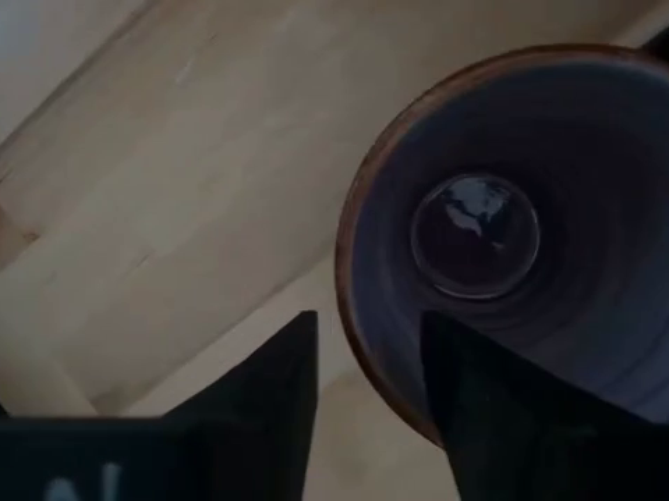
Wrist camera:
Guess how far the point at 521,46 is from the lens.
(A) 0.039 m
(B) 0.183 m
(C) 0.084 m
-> B
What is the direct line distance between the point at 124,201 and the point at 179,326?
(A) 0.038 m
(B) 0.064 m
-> B
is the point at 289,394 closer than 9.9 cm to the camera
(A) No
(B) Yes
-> B
